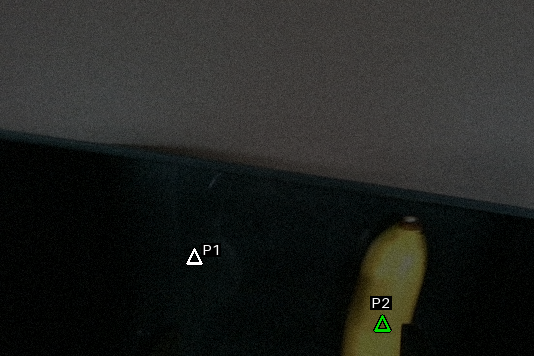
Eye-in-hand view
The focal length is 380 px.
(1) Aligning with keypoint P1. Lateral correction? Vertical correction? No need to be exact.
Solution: The alignment correction needed for keypoint P1 in the gripper's own frame is 0.07 m left and 0.02 m up.
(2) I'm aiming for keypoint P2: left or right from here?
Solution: Horizontally, keypoint P2 is offset from the gripper to the right.
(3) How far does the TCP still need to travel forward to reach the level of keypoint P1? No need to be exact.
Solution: Keypoint P1 lies ahead of the gripper tips, along the gripper axis, by 0.10 m.
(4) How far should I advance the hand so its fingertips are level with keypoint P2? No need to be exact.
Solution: The forward offset of keypoint P2 from the gripper's fingertips along the approach axis is 0.06 m.
